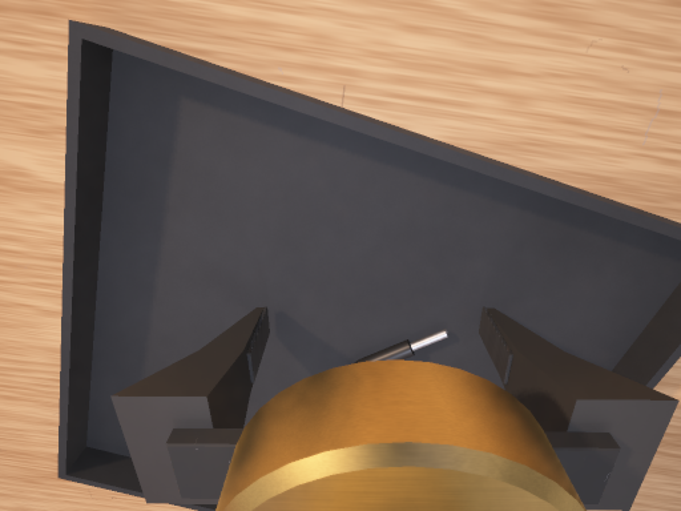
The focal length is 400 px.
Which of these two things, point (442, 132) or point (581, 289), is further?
point (581, 289)

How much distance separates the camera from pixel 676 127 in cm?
14.7

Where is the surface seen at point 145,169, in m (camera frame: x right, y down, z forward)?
(-0.078, -0.034, 0.158)

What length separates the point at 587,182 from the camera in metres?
0.16

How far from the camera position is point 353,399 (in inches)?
3.15

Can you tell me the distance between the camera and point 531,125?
0.15 meters

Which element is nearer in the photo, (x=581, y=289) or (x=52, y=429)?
(x=581, y=289)

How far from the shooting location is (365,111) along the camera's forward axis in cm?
14.9

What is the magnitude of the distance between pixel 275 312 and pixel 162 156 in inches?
3.19

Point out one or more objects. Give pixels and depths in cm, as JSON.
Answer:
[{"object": "tray", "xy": [314, 244], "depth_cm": 16.8}, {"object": "plug", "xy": [405, 347], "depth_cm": 18.1}]

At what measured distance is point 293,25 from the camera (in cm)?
13.8

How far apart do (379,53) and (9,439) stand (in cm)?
28.5

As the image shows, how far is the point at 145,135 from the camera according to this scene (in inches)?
5.99

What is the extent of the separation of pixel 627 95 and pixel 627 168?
0.03m

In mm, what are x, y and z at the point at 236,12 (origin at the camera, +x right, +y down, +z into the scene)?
(-36, -84, 137)

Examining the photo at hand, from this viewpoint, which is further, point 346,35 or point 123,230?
point 123,230

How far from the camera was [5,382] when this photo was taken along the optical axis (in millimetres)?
211

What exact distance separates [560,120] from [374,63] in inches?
2.85
